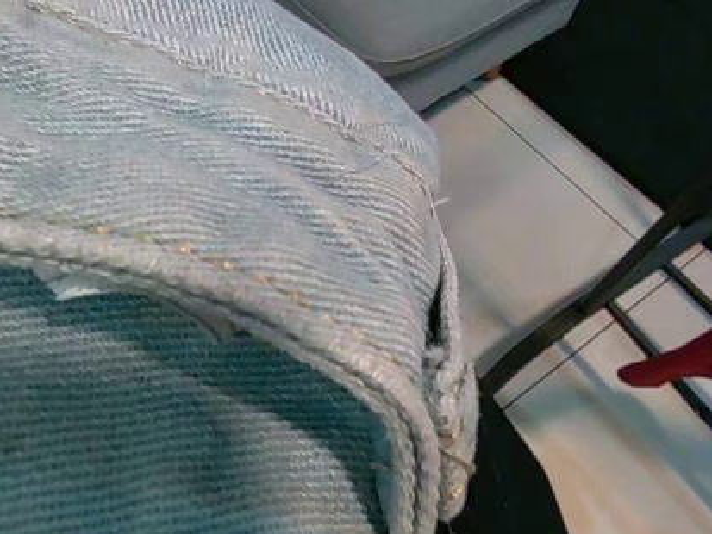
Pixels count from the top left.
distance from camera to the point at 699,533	86 cm
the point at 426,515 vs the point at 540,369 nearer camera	The point at 426,515
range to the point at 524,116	118 cm
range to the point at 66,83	8 cm
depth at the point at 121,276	7 cm
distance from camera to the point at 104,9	8 cm
